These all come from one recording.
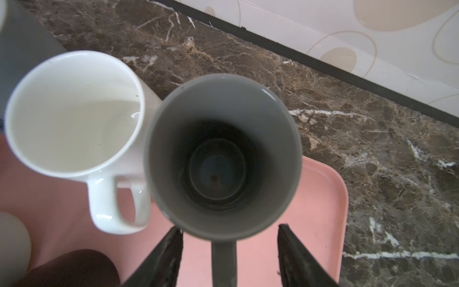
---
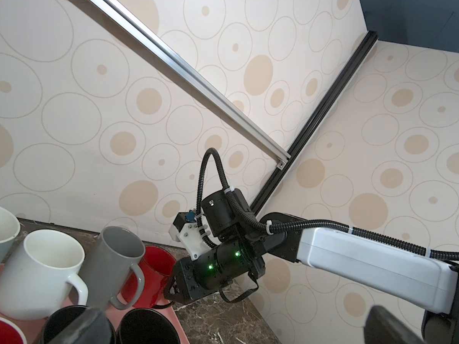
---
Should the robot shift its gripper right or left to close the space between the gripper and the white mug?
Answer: left
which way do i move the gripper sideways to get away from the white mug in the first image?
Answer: right
